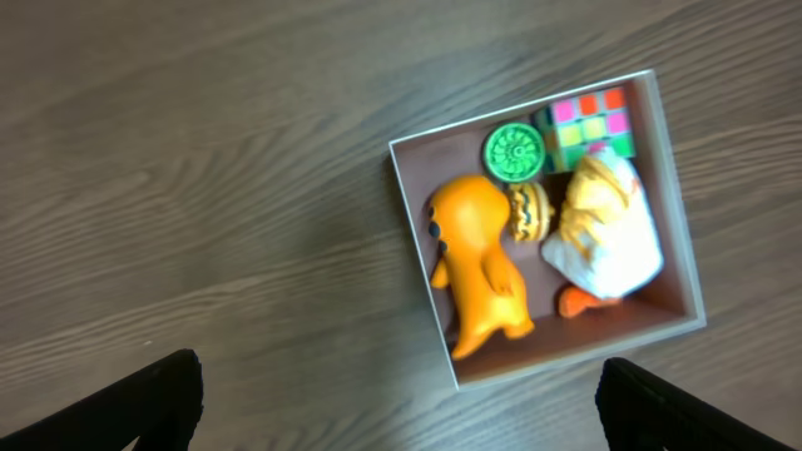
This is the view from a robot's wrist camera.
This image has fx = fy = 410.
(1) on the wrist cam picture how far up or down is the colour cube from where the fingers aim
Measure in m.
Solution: 0.008 meters up
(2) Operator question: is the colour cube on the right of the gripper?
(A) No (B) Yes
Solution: B
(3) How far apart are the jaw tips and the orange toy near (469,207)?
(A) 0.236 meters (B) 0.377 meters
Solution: A
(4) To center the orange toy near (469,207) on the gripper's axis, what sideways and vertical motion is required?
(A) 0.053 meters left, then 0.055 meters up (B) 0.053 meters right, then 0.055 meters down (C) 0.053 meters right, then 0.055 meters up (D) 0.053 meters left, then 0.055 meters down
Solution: B
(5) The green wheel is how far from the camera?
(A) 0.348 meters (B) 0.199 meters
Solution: A
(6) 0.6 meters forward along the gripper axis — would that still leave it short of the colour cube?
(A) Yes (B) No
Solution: B
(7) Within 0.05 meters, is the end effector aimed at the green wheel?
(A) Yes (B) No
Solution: B
